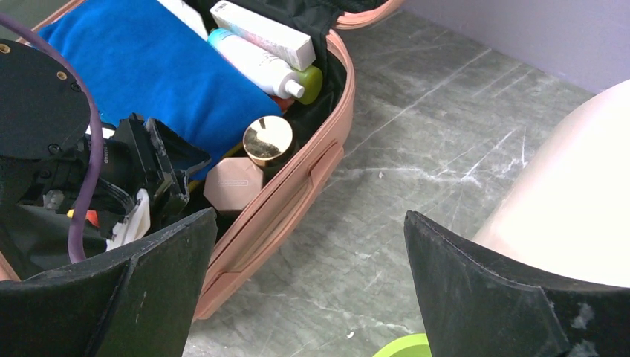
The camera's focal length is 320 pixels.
Based on the image, should the gripper go left or right to approach the long white box at 261,33?
Left
Gripper fingertips to the green cap at 311,85, straight line: more than 0.1 metres?
Yes
